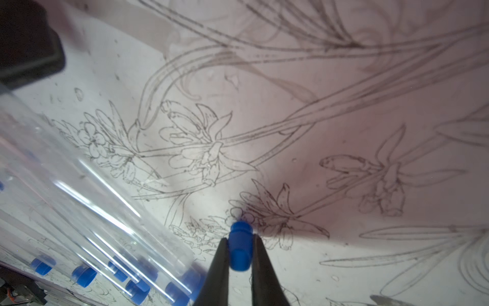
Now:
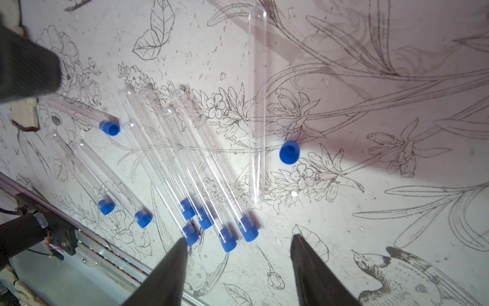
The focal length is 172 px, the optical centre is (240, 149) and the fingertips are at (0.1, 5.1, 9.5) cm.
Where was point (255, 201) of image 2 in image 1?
[195, 252]
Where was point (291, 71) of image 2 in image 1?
[172, 69]
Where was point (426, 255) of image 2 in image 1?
[426, 304]
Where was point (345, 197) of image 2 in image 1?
[305, 244]
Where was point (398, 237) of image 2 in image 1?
[385, 285]
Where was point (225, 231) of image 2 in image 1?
[171, 288]
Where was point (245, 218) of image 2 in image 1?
[190, 271]
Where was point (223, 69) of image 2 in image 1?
[75, 83]
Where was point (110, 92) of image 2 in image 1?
out of view
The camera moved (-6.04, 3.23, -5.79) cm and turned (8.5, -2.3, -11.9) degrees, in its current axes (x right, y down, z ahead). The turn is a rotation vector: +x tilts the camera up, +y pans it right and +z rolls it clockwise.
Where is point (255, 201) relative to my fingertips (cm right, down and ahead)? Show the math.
Same point in image 1: (195, 252)
Lens distortion: small
With the camera's turn undone = (195, 252) rotated by (-8.5, 2.3, 11.9) degrees = (173, 276)
Parallax in x = 173 - 255 = -82 px
Pixels from centre = 173 - 240 = -67 px
Depth = (focal length × move right - pixels from centre × move ahead) / parallax = (172 × (-6.04) - (-67) × (-5.79)) / (-82) = (-1038.88 - 387.93) / (-82) = -1426.81 / (-82) = 17.4 cm
Right of the camera ≈ 1.5 cm
Down from the camera ≈ 4.9 cm
From the fingertips = (right, down, depth) - fingertips = (1.5, 4.9, 17.4) - (0.1, 5.1, 9.5) = (1.4, -0.2, 7.9) cm
Between the fingers? no
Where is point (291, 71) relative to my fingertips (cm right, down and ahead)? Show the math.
Same point in image 1: (172, 69)
Lens distortion: small
With the camera's turn undone = (172, 69) rotated by (-8.5, 2.3, 11.9) degrees = (198, 88)
Parallax in x = 198 - 291 = -93 px
Pixels from centre = 198 - 240 = -42 px
Depth = (focal length × move right - pixels from centre × move ahead) / parallax = (172 × (-6.04) - (-42) × (-5.79)) / (-93) = (-1038.88 - 243.18) / (-93) = -1282.06 / (-93) = 13.8 cm
Right of the camera ≈ 4.2 cm
Down from the camera ≈ -5.9 cm
From the fingertips = (right, down, depth) - fingertips = (4.2, -5.9, 13.8) - (0.1, 5.1, 9.5) = (4.1, -11.0, 4.3) cm
Between the fingers? no
